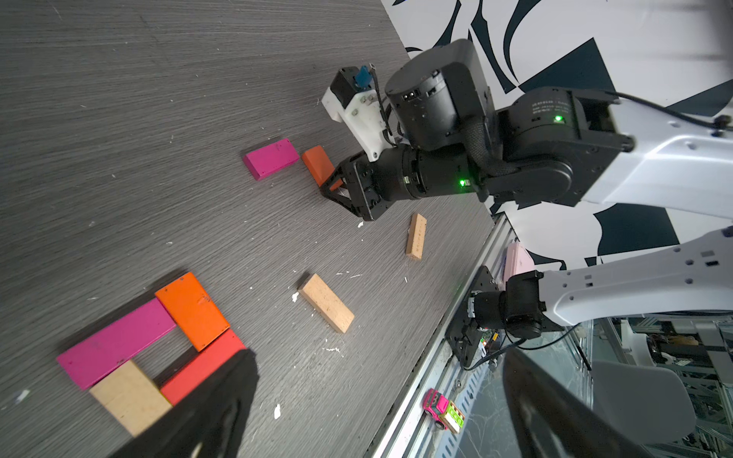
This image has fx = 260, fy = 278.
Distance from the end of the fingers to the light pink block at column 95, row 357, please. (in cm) 22.4
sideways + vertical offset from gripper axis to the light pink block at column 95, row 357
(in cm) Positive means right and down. (-20.1, 7.8)
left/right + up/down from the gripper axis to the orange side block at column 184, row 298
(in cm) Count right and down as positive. (-16.6, 7.1)
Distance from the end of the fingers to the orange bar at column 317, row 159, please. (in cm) 29.8
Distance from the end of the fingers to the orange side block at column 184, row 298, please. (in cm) 21.1
